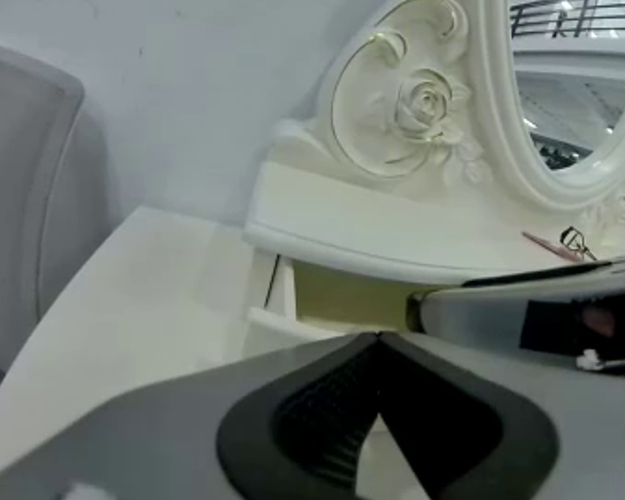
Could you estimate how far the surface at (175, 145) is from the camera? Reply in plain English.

From where the picture was taken, the surface at (175, 145) is about 268mm away.

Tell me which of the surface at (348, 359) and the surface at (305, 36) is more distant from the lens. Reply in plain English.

Of the two, the surface at (348, 359) and the surface at (305, 36), the farther is the surface at (305, 36).

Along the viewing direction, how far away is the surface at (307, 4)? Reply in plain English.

Judging by eye, the surface at (307, 4) is 206mm from the camera.

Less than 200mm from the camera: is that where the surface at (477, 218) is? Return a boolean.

False

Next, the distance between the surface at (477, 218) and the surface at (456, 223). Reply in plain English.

The real-world distance between the surface at (477, 218) and the surface at (456, 223) is approximately 76mm.

